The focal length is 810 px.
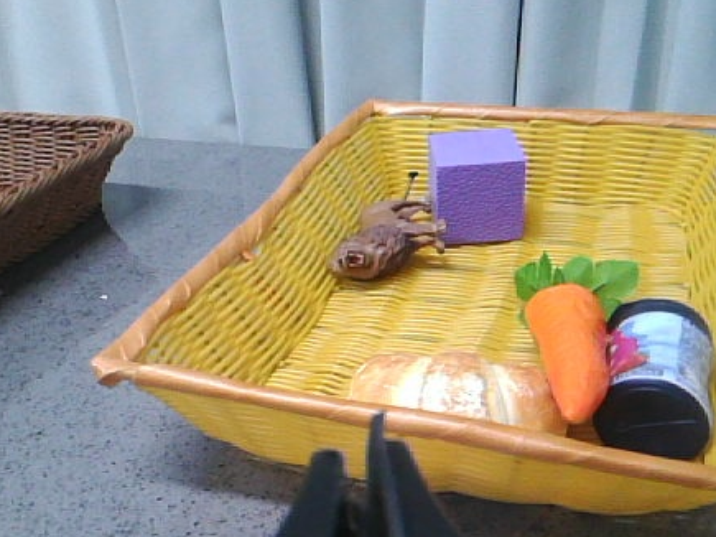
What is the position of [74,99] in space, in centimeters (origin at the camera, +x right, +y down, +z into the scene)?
(-30.9, -18.4, 89.0)

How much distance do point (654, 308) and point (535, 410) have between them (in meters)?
0.102

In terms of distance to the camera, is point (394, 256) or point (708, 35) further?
point (708, 35)

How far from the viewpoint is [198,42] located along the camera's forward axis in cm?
80.7

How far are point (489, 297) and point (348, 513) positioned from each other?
0.428 meters

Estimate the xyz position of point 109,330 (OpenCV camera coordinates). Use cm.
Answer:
(-15.5, 3.8, 50.3)

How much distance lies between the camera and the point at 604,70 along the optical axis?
2.391 ft

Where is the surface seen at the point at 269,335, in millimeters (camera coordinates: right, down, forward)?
(-50, 37, 452)

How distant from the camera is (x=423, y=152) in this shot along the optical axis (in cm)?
63.0

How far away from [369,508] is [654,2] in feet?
2.300

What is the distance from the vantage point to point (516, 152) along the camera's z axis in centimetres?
55.0

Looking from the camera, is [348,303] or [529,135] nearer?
[348,303]

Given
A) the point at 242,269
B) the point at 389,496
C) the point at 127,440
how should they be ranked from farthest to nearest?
the point at 242,269 > the point at 127,440 > the point at 389,496

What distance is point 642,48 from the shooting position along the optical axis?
0.718m

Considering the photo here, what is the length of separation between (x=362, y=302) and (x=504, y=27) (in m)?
0.331

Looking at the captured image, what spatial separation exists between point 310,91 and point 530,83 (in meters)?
0.214

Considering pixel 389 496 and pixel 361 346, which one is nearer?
pixel 389 496

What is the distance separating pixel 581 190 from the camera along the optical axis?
24.45 inches

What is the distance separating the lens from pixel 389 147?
2.083 ft

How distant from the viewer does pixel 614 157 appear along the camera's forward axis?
61.0 centimetres

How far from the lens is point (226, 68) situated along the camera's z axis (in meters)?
0.812

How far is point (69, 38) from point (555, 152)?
538mm

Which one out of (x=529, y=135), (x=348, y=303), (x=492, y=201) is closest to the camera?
(x=348, y=303)
